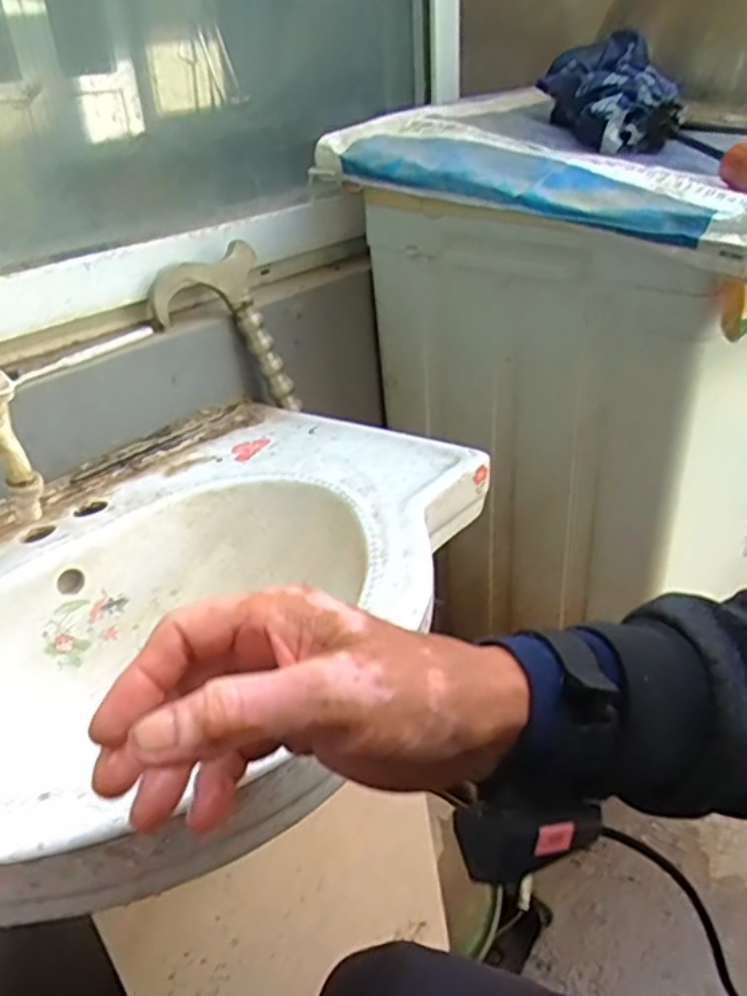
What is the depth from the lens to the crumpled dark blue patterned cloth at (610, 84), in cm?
88.8
